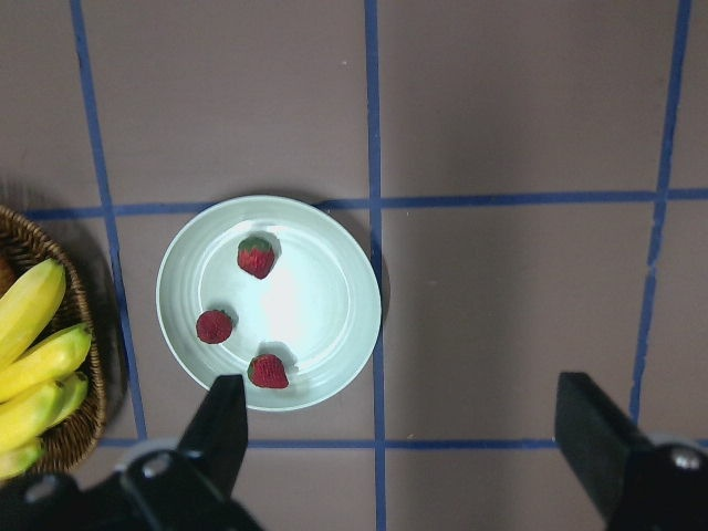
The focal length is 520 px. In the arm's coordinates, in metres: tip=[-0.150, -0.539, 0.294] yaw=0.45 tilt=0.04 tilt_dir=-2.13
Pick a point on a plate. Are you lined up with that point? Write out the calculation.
Plate: pixel (311, 314)
Where the gripper would land: (396, 229)
Offset right in the image ≈ -0.077 m
Offset up in the image ≈ -0.076 m
Image right, in the arm's axes = (cos(yaw), sin(yaw)) = (cos(0.45), sin(0.45)) = (0.900, 0.435)
Image up, in the arm's axes = (-sin(yaw), cos(yaw)) = (-0.435, 0.900)
Move = offset right × image right + offset up × image up = -0.077 × (0.900, 0.435) + (-0.076) × (-0.435, 0.900) = (-0.036, -0.102) m
Target = tip + move = (-0.150, -0.539) + (-0.036, -0.102) = (-0.186, -0.641) m
Length of the move = √((-0.036)² + (-0.102)²) = 0.108 m
Lined up (within 0.02 m)? 0.108 ≥ 0.02, so no
